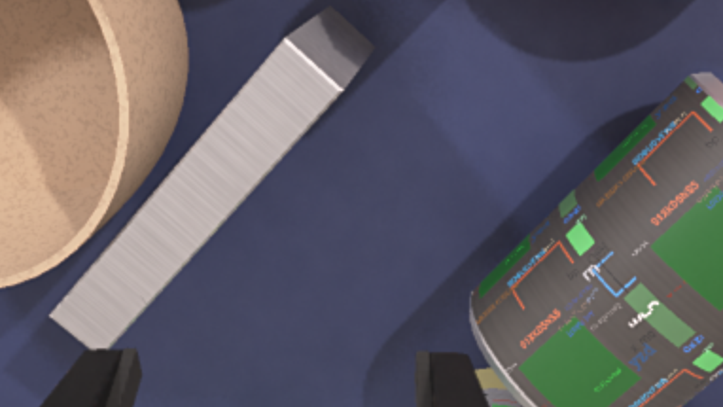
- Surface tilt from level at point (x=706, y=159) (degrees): 44
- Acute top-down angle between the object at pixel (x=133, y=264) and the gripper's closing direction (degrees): 49
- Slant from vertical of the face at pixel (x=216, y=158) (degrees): 90
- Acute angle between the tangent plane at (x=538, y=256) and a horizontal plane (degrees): 72
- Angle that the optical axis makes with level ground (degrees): 68
